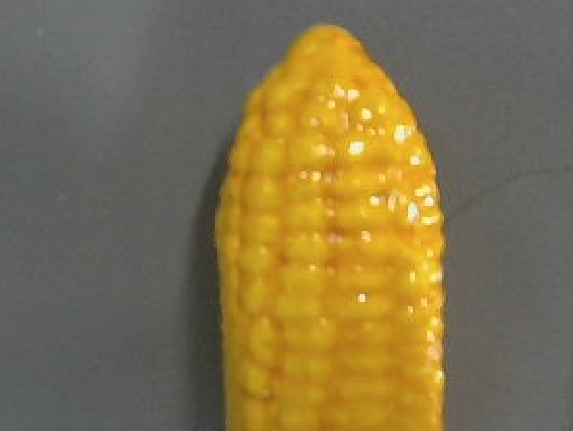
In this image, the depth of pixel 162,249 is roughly 17.6 cm.
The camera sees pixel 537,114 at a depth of 17.0 cm.
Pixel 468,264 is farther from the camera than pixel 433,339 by 3.1 cm.
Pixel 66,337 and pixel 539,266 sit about 9.5 cm from each other.
